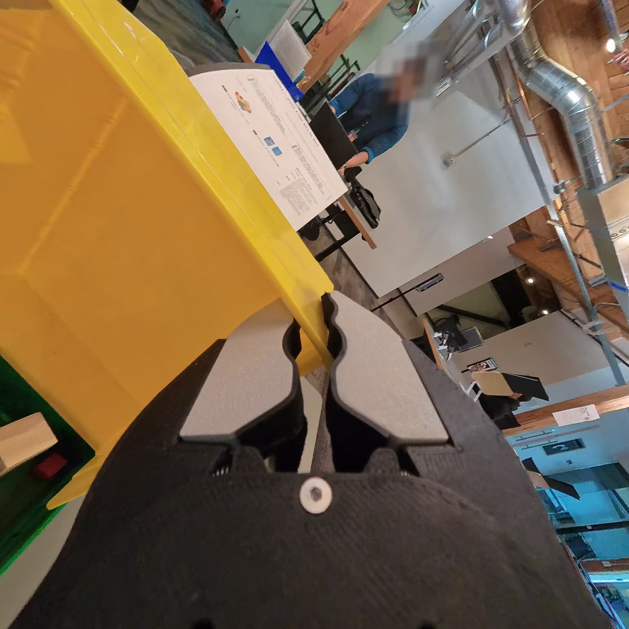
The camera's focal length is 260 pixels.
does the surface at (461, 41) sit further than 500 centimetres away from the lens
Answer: No
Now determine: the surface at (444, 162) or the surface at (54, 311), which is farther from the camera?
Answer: The surface at (444, 162)
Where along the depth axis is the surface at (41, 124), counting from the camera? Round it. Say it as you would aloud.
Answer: Fifteen centimetres
